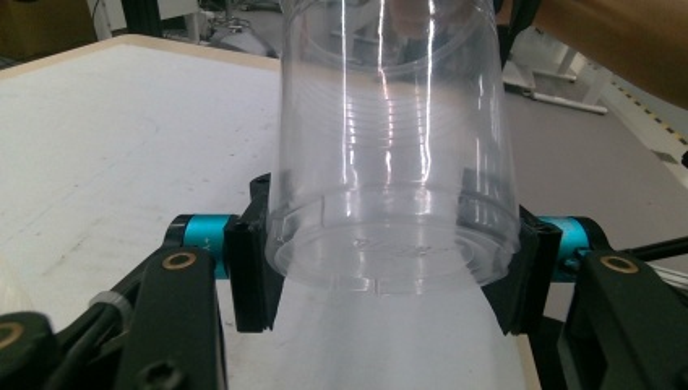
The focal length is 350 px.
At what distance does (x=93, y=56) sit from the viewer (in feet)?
1.524

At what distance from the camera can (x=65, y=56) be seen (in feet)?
1.487

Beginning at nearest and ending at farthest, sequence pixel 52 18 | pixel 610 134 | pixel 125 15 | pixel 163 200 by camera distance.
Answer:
pixel 163 200
pixel 125 15
pixel 52 18
pixel 610 134

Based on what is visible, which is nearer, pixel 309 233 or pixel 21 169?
pixel 309 233

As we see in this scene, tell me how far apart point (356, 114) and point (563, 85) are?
324.0 centimetres

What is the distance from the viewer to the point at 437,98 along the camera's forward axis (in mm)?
79

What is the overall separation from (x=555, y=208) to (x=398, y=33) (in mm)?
1568

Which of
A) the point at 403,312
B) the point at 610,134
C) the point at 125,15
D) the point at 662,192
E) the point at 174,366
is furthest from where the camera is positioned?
the point at 610,134

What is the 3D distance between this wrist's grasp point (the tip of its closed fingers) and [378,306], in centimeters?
10.8

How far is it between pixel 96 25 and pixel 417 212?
227.6 centimetres

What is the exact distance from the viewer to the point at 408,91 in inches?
3.08

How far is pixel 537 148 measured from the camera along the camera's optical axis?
185.4cm

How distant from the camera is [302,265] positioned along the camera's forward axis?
88 mm

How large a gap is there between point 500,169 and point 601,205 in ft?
5.717

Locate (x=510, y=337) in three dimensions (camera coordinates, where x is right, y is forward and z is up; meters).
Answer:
(0.094, 0.199, -0.081)

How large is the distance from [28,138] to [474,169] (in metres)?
0.362

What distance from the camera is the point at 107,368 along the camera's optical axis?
0.061 metres

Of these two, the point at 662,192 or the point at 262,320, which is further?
the point at 662,192

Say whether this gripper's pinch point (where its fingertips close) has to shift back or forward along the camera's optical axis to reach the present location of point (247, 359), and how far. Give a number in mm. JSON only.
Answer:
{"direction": "forward", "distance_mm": 55}

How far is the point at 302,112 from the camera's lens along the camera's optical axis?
0.272 feet

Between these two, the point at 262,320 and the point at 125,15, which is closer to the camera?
the point at 262,320

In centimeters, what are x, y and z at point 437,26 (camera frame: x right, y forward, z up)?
(2.2, 8.2, 3.9)

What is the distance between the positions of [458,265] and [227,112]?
34.8 centimetres

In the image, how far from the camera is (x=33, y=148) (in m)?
0.280

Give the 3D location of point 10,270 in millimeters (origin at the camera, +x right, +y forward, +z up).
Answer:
(-180, 189, -41)

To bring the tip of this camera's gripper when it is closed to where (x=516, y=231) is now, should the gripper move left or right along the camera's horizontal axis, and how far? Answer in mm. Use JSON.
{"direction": "right", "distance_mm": 31}

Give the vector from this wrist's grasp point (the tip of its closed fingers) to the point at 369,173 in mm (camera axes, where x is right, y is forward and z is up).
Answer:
(-4, -38, 12)
